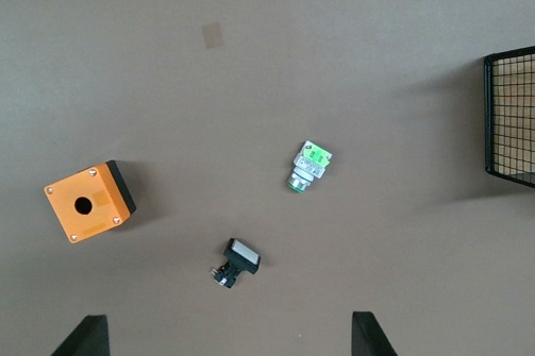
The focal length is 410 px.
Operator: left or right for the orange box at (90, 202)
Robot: left
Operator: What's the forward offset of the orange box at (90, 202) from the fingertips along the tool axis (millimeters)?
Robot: 336
